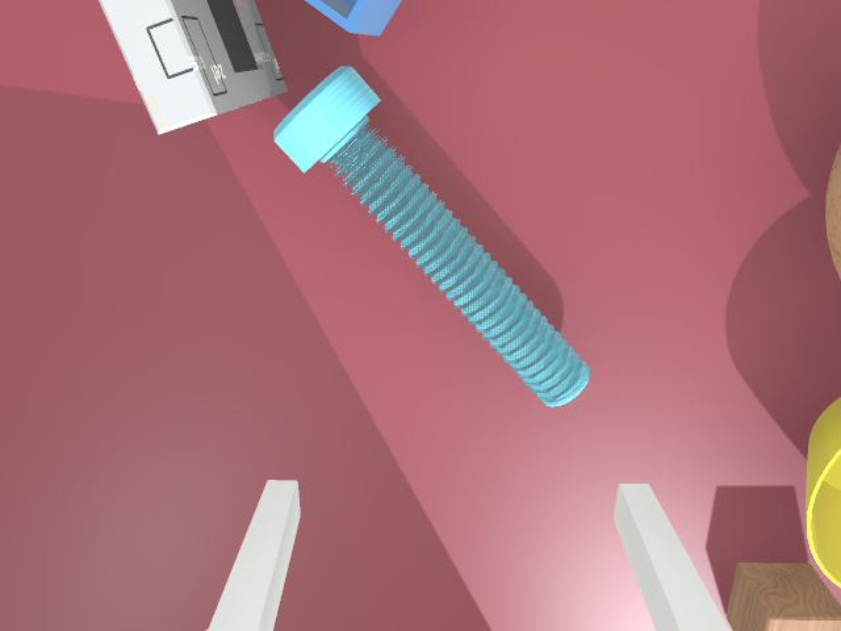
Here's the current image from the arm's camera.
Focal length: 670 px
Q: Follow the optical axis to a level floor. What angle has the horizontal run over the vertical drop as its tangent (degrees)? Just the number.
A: 22
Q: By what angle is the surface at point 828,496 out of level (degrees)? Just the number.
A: 62
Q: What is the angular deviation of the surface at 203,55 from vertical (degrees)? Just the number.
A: 0
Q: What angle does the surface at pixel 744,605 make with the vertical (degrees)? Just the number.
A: 0
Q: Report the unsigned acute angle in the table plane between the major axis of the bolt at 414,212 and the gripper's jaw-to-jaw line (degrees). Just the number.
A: 48
